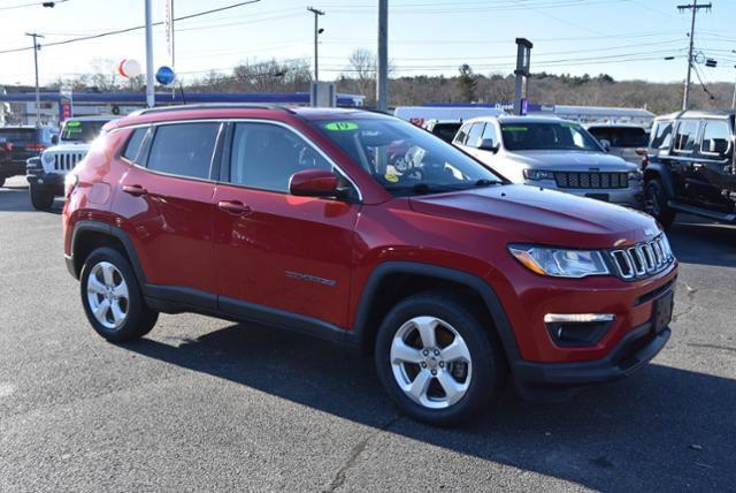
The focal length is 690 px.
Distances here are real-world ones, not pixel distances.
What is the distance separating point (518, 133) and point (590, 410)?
7906mm

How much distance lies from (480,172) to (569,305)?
1.79 m

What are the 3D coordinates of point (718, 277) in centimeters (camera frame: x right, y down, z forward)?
(415, 36, 819)

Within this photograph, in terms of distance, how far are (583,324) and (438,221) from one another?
0.95 m

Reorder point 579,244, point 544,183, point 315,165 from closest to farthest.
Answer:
1. point 579,244
2. point 315,165
3. point 544,183

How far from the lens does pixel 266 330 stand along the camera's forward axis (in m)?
6.01

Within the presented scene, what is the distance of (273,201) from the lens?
4.49 m

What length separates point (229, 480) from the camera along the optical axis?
3.43 m

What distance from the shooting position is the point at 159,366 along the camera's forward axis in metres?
5.07

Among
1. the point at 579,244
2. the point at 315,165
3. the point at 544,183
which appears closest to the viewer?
the point at 579,244

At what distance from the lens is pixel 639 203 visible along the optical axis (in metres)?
10.4

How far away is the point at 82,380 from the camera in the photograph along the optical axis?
15.6ft

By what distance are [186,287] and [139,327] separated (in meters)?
0.76

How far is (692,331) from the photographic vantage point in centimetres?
594

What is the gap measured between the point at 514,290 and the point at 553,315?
23cm

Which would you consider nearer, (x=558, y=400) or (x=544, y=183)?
(x=558, y=400)

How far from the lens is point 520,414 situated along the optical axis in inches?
166

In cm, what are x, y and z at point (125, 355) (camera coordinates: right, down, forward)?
(-186, 84, 532)

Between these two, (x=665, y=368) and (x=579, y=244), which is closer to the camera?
(x=579, y=244)

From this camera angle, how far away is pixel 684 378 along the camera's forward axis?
4.82m

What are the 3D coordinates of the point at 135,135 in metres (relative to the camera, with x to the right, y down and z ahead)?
(-1.86, -0.88, 5.51)

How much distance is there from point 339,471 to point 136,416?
1418 mm

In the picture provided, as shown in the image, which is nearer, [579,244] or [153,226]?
[579,244]
